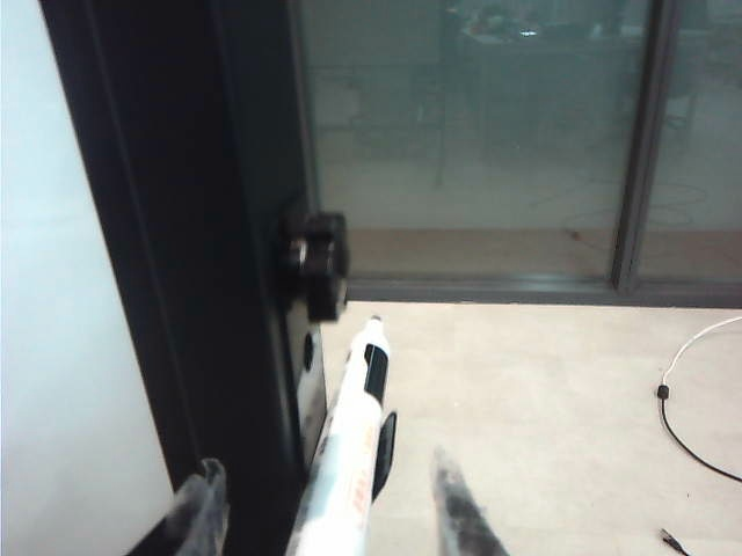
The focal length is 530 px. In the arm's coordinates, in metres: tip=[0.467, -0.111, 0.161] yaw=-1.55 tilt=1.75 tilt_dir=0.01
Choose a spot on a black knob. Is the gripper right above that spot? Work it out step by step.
Black knob: pixel (315, 263)
Going straight down, the gripper lands at: (332, 545)
Error right in the picture ≈ -0.003 m
Error up in the picture ≈ 0.019 m
Picture right, in the arm's axes = (cos(yaw), sin(yaw)) = (cos(-1.55), sin(-1.55)) = (0.021, -1.000)
Picture up, in the arm's axes = (-sin(yaw), cos(yaw)) = (1.000, 0.021)
Move = error right · picture right + error up · picture up = -0.003 · (0.021, -1.000) + 0.019 · (1.000, 0.021) = (0.019, 0.003) m
Goal = tip + move = (0.467, -0.111) + (0.019, 0.003) = (0.486, -0.108) m
Length of the move = √(0.019² + 0.003²) = 0.019 m
Lined up (within 0.02 m)? 0.019 < 0.02, so yes
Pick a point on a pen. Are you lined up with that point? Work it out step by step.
Pen: pixel (347, 459)
Going straight down, the gripper lands at: (332, 545)
Error right in the picture ≈ 0.001 m
Error up in the picture ≈ 0.022 m
Picture right, in the arm's axes = (cos(yaw), sin(yaw)) = (cos(-1.55), sin(-1.55)) = (0.021, -1.000)
Picture up, in the arm's axes = (-sin(yaw), cos(yaw)) = (1.000, 0.021)
Move = error right · picture right + error up · picture up = 0.001 · (0.021, -1.000) + 0.022 · (1.000, 0.021) = (0.022, -0.001) m
Goal = tip + move = (0.467, -0.111) + (0.022, -0.001) = (0.489, -0.112) m
Length of the move = √(0.022² + (-0.001)²) = 0.022 m
Lined up (within 0.02 m)? 0.022 ≥ 0.02, so no
